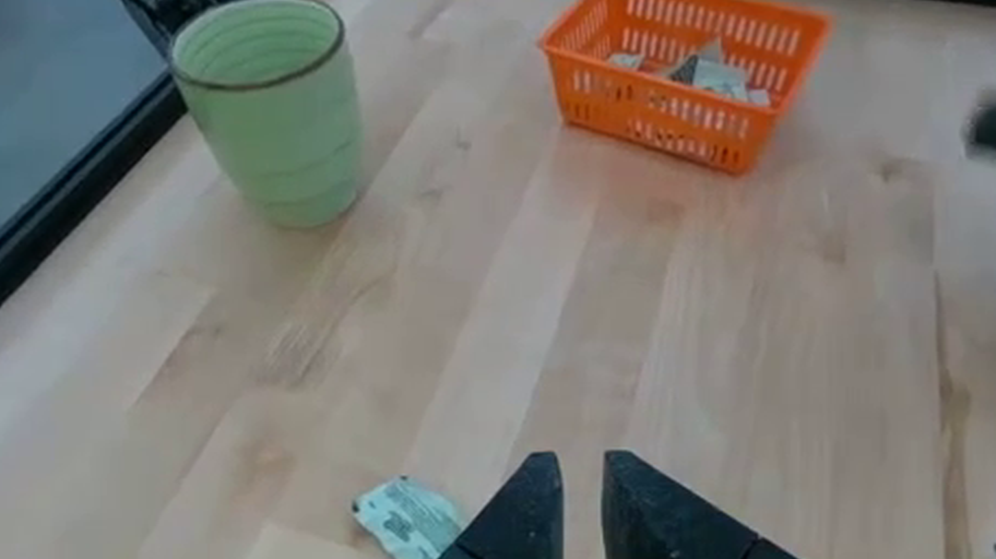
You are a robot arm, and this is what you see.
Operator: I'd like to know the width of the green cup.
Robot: 7.8 centimeters.
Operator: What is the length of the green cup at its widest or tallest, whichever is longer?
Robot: 11.8 centimeters.
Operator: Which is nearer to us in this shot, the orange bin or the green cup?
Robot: The green cup.
